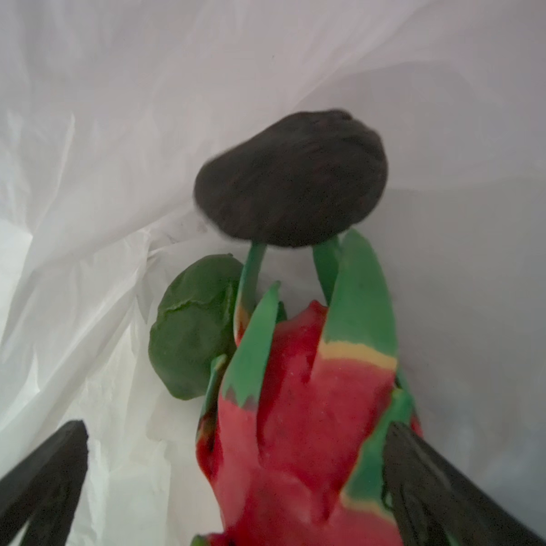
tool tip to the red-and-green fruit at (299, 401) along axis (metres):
0.023
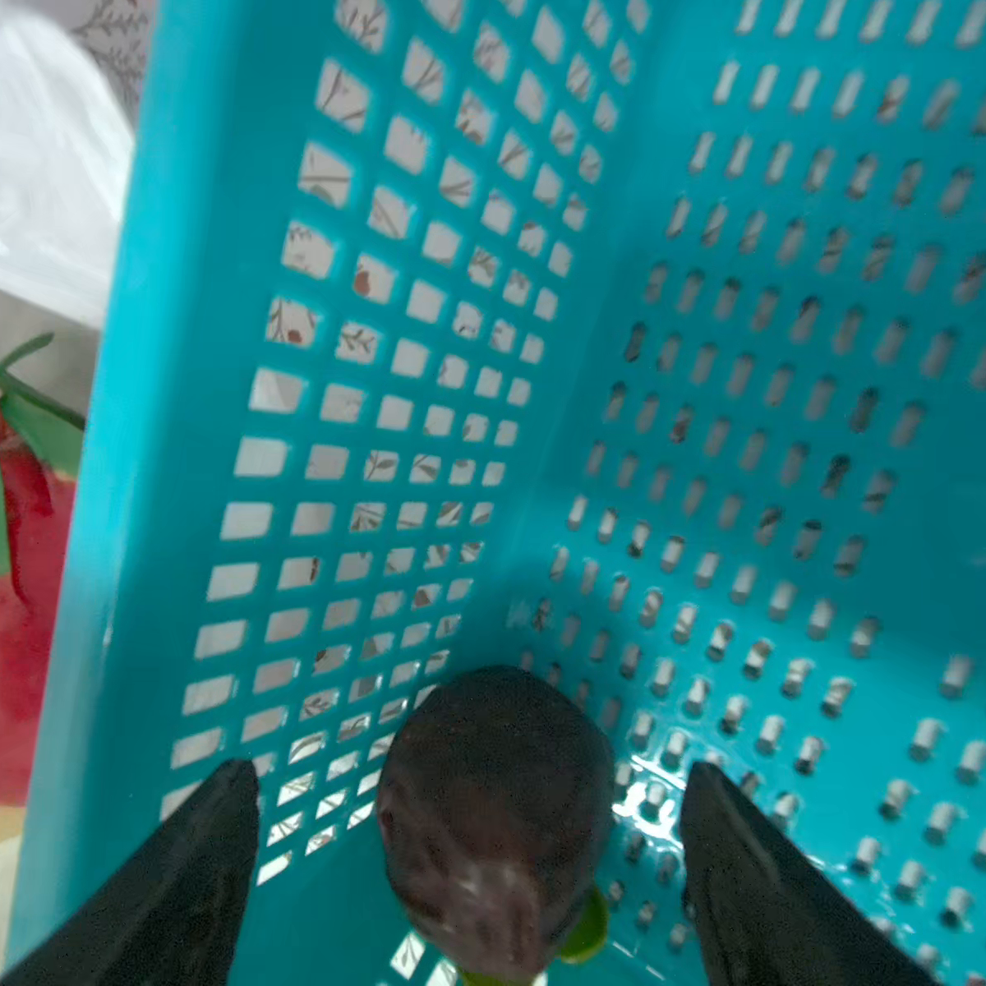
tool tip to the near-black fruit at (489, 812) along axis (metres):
0.014
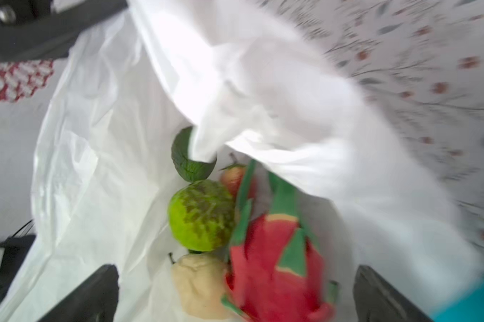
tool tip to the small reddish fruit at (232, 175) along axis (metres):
0.209
